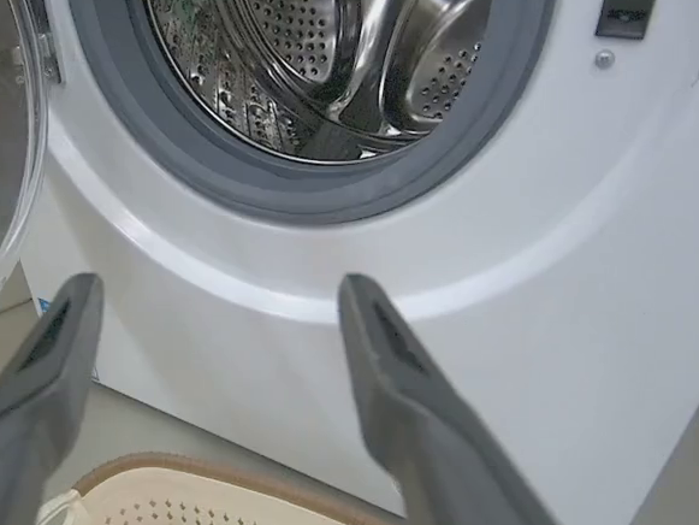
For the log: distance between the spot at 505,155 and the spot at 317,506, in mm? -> The spot at 505,155 and the spot at 317,506 sit about 279 millimetres from each other.
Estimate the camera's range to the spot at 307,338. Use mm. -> From the lens, the spot at 307,338 is about 496 millimetres away.
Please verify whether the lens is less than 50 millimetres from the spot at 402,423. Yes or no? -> no
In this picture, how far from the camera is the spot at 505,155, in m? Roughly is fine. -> From the viewpoint of this photo, the spot at 505,155 is 0.38 metres away.
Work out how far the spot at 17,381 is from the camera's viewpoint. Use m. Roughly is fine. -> The z-distance from the camera to the spot at 17,381 is 0.08 metres.
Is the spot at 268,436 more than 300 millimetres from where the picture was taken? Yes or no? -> yes
